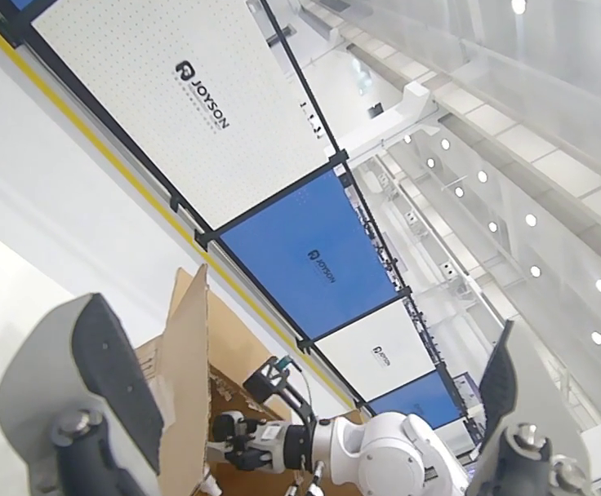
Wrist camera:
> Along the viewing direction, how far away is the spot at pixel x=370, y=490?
0.41 meters
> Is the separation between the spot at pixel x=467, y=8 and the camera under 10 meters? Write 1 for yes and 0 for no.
1
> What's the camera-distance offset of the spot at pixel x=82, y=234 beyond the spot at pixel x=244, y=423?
1.26 meters
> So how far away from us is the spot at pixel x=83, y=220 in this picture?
1.83 meters
